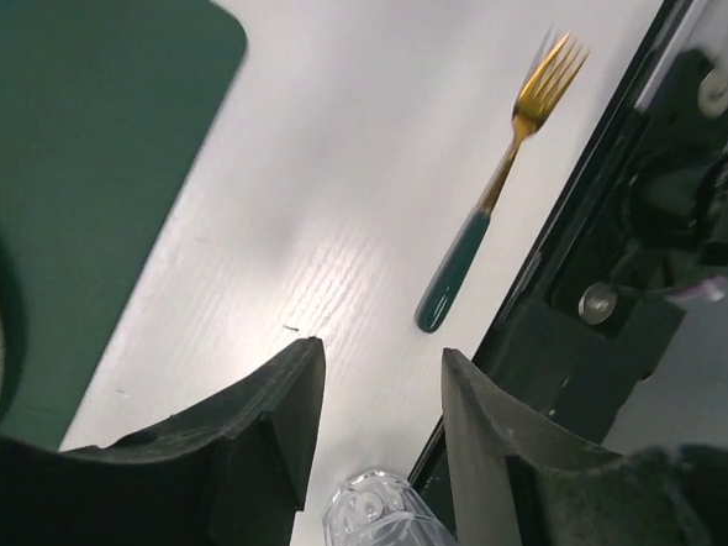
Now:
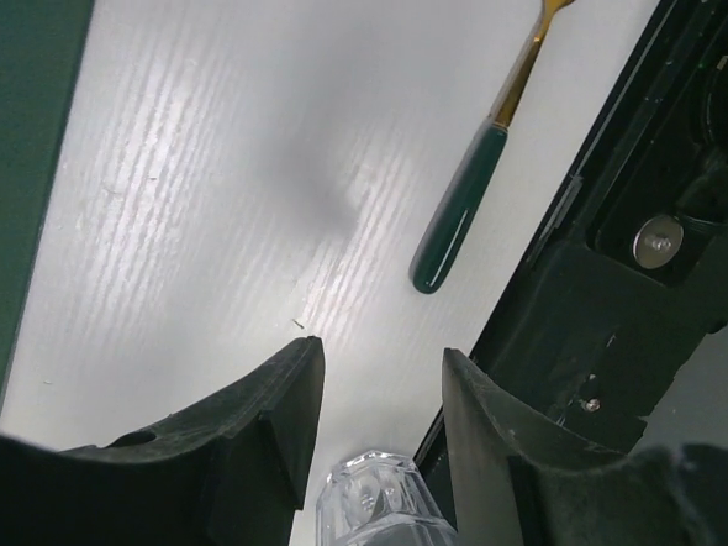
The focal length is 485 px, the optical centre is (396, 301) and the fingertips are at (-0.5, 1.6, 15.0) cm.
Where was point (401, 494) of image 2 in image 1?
[400, 502]
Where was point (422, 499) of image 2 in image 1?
[419, 505]
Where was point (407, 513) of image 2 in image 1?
[406, 511]
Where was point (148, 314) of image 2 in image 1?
[206, 338]
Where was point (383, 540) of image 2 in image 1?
[383, 535]
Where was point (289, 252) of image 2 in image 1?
[326, 294]
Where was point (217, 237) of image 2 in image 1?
[272, 279]
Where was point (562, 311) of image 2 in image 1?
[528, 355]
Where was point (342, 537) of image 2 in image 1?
[351, 538]
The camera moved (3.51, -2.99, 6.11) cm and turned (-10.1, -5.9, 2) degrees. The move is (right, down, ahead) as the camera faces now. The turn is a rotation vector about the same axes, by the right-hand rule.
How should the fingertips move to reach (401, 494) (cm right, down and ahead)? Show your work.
Match in image 1: (400, 502)
Lens distortion: small
Without the rotation = (400, 502) rotated by (10.1, 5.9, -2) degrees = (454, 408)
Shift in y = 408 - 494 = -86 px
Pixels from centre = 408 - 301 = 107 px
Depth = (focal length · move down - pixels from centre · move ahead) / shift = (485 · (-2.99) - 107 · 6.11) / (-86) = (-1450.15 - 653.77) / (-86) = -2103.92 / (-86) = 24.5 cm
Right of the camera = (x - centre x) · depth / focal length = (401 - 396) · 24.5 / 485 = 0.3 cm
Down from the camera = (y - centre y) · depth / focal length = (494 - 301) · 24.5 / 485 = 9.7 cm
Offset = (right, down, depth) - fingertips = (0.3, 9.7, 24.5) - (-0.5, 1.6, 15.0) = (0.8, 8.1, 9.5) cm
If I closed now, would that point be between the fingertips? no
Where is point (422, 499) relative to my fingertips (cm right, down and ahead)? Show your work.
Match in image 1: (419, 505)
Lens distortion: small
Without the rotation = (419, 505) rotated by (10.1, 5.9, -2) degrees = (472, 410)
Shift in y = 410 - 499 = -89 px
Pixels from centre = 410 - 301 = 109 px
Depth = (focal length · move down - pixels from centre · move ahead) / shift = (485 · (-2.99) - 109 · 6.11) / (-89) = (-1450.15 - 665.99) / (-89) = -2116.14 / (-89) = 23.8 cm
Right of the camera = (x - centre x) · depth / focal length = (422 - 396) · 23.8 / 485 = 1.3 cm
Down from the camera = (y - centre y) · depth / focal length = (499 - 301) · 23.8 / 485 = 9.7 cm
Offset = (right, down, depth) - fingertips = (1.3, 9.7, 23.8) - (-0.5, 1.6, 15.0) = (1.8, 8.1, 8.8) cm
If I closed now, would that point be between the fingertips? no
